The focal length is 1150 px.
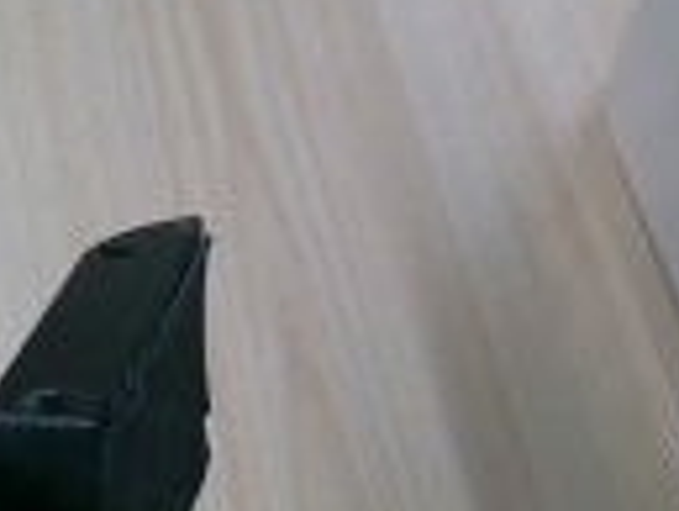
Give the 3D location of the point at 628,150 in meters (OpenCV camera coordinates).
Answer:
(0.061, -0.022, 0.241)

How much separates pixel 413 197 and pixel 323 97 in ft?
0.099

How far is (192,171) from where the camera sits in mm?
243

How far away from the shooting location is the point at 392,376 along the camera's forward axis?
0.231 metres

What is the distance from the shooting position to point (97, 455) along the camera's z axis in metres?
0.072

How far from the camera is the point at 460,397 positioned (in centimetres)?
23.0

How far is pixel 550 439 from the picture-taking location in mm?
228

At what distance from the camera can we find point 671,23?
19.6 cm

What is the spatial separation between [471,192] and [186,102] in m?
0.065

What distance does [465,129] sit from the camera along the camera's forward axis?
0.824 ft

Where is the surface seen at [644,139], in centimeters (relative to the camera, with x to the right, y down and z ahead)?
(6.1, -2.3, 22.9)

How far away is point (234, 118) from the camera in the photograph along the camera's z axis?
248 millimetres

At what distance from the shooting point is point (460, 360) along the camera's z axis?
0.233m

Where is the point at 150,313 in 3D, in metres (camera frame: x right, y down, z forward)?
(-0.014, 0.004, 0.086)
